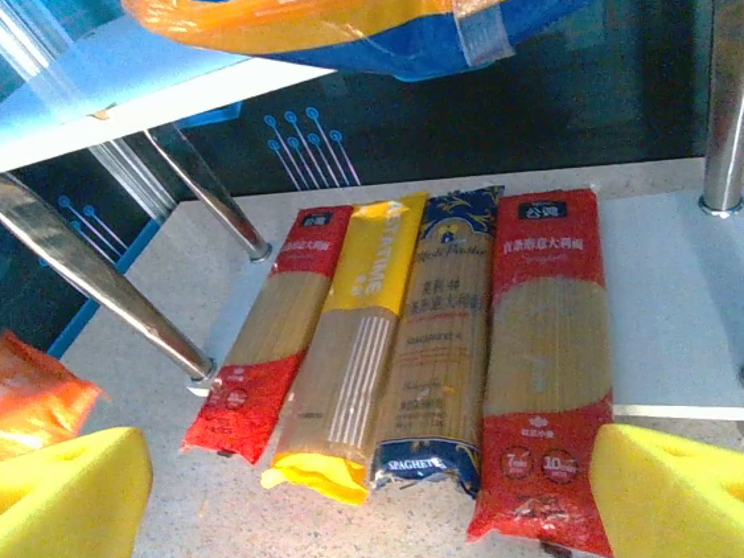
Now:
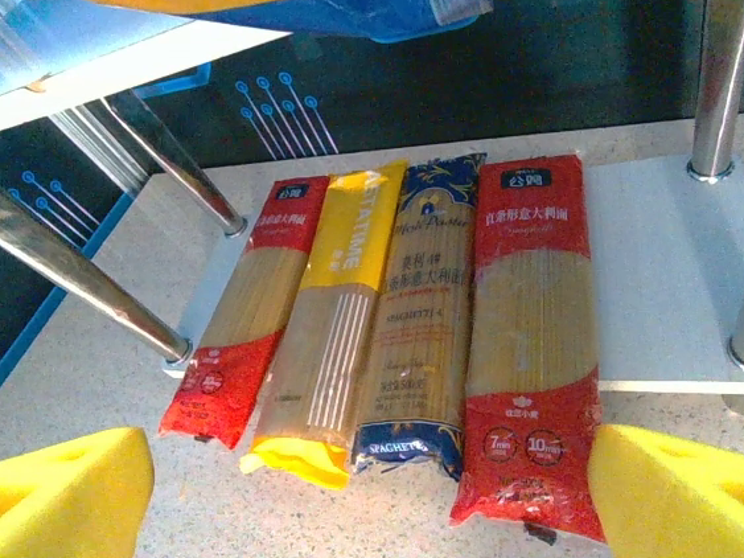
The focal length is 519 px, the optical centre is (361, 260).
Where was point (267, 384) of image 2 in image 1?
[289, 402]
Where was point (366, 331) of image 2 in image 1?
[387, 352]
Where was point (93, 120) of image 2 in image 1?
[127, 151]
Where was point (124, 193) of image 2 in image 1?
[152, 219]
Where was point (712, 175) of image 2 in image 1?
[724, 209]
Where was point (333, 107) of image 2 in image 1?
[357, 141]
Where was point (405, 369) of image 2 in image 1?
[424, 389]
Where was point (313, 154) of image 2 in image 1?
[336, 185]
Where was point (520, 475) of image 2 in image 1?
[535, 492]
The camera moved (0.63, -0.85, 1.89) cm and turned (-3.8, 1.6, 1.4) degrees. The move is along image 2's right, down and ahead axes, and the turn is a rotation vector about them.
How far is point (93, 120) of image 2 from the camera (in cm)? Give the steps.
Same point in image 1: (127, 151)
Lens distortion: small
Corrected for the turn = (127, 151) rotated by (3.8, -1.6, -1.4) degrees = (102, 119)
Parallax in x = 102 - 93 = 9 px, too small to triangulate
Depth by eye ≈ 83.4 cm
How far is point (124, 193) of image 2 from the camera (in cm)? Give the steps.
Same point in image 1: (152, 219)
Lens distortion: small
Corrected for the turn = (152, 219) rotated by (3.8, -1.6, -1.4) degrees = (132, 189)
Parallax in x = 132 - 124 = 8 px, too small to triangulate
Depth by eye ≈ 92.1 cm
